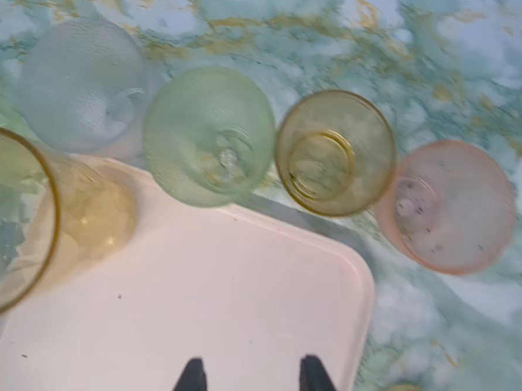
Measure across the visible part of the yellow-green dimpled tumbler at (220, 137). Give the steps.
Real size ≈ 7.5 cm
Edges: (143, 137), (273, 137)
Size in pixels = 273 - 143 = 130 px
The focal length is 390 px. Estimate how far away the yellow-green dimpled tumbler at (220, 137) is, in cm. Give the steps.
Distance from the camera = focal length * real size / size in pixels = 390 * 7.5 / 130 = 22.5 cm
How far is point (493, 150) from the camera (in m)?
0.317
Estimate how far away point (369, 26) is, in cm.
33.4
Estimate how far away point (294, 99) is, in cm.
32.8
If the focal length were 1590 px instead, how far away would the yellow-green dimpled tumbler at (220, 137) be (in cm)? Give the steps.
Distance from the camera = focal length * real size / size in pixels = 1590 * 7.5 / 130 = 91.7 cm
